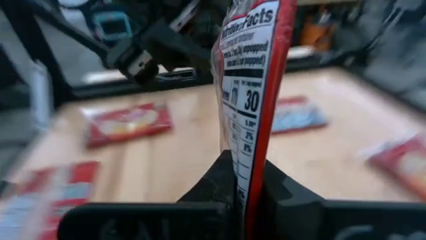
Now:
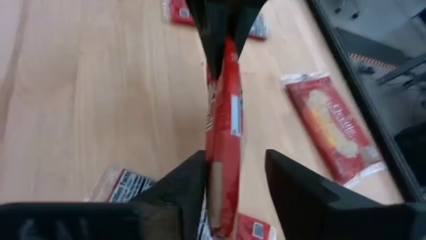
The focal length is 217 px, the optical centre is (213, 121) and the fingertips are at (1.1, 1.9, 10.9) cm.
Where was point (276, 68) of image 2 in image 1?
[349, 146]
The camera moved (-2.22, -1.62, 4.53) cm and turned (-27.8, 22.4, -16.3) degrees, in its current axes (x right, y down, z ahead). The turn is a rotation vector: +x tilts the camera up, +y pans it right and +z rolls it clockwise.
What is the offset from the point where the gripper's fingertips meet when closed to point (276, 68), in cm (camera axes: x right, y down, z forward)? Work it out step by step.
Match in image 1: (349, 146)
Lens distortion: small
With the camera's turn undone = (349, 146) rotated by (27.8, -22.4, 16.3) degrees = (256, 64)
Parallax in x = 256 - 276 = -20 px
Pixels from centre = 256 - 213 = 43 px
Depth = (focal length * move right - pixels from centre * move ahead) / parallax = (217 * (-2.22) - 43 * 4.53) / (-20) = (-481.74 - 194.79) / (-20) = -676.53 / (-20) = 33.8 cm
Right of the camera = (x - centre x) * depth / focal length = (276 - 213) * 33.8 / 217 = 9.8 cm
Down from the camera = (y - centre y) * depth / focal length = (68 - 121) * 33.8 / 217 = -8.3 cm
From the fingertips = (right, down, depth) - fingertips = (9.8, -8.3, 33.8) - (1.1, 1.9, 10.9) = (8.7, -10.2, 22.9) cm
If I closed now, would that point be between the fingertips? no
